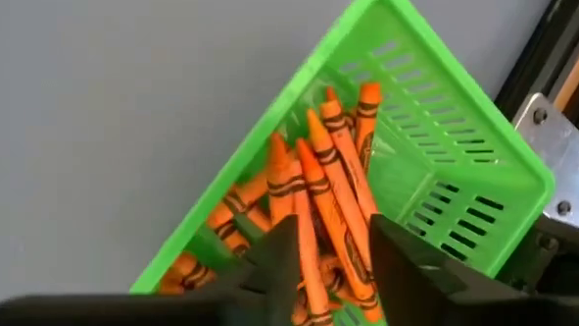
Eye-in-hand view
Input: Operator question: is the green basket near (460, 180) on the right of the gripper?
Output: Yes.
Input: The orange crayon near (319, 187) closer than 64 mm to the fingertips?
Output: Yes.
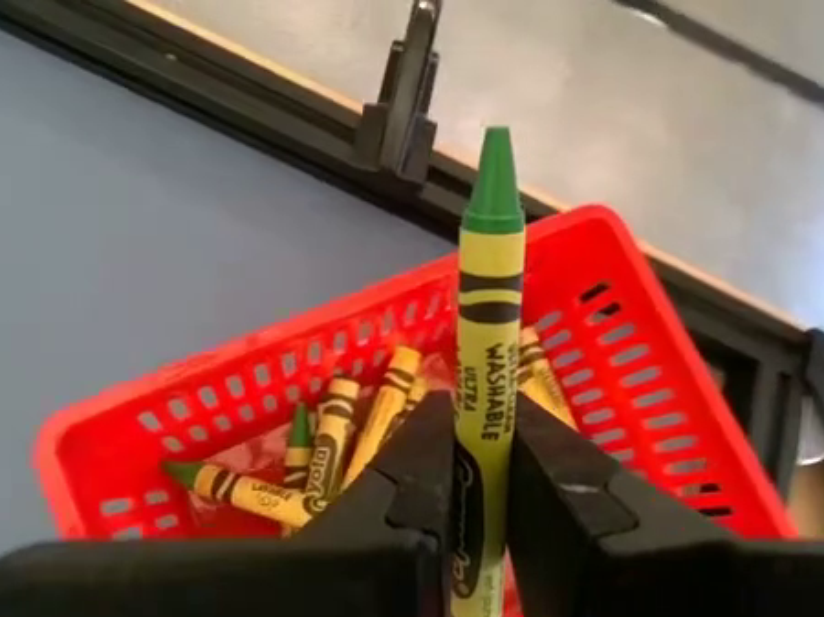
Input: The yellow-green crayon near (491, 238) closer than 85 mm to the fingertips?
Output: Yes.
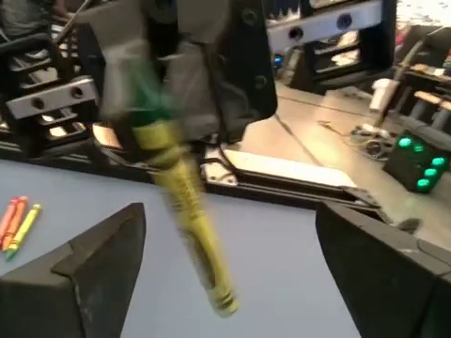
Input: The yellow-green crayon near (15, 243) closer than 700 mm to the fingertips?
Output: Yes.
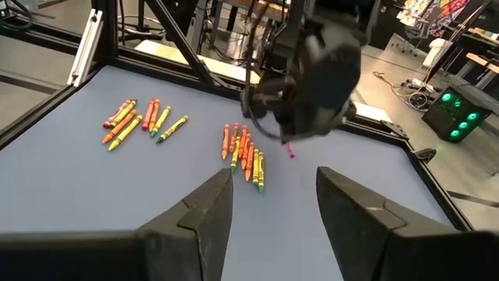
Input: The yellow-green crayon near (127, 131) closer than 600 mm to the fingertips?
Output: Yes.
